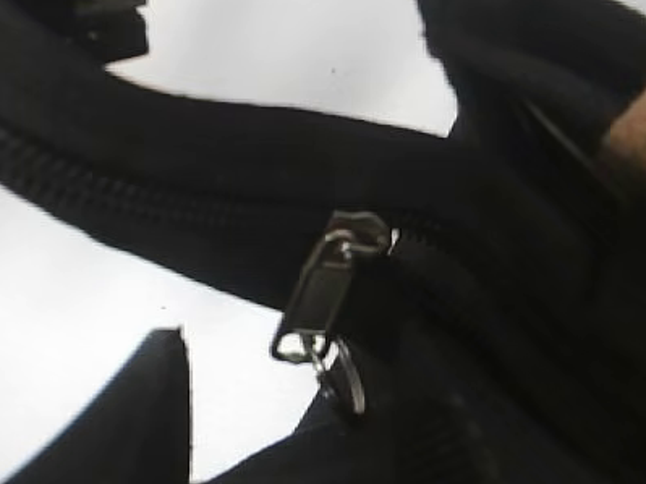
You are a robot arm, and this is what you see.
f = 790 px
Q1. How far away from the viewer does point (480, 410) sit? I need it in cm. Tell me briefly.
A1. Point (480, 410) sits 9.3 cm from the camera.

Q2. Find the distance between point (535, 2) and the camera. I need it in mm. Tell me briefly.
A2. In camera coordinates, point (535, 2) has a depth of 121 mm.

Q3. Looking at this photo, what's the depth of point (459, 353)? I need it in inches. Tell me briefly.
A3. The depth of point (459, 353) is 4.3 in.

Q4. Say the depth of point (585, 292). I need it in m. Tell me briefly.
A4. Point (585, 292) sits 0.110 m from the camera.

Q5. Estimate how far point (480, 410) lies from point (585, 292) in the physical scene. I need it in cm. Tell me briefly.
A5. distance from point (585, 292) to point (480, 410) is roughly 2.7 cm

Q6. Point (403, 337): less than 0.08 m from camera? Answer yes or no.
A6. No

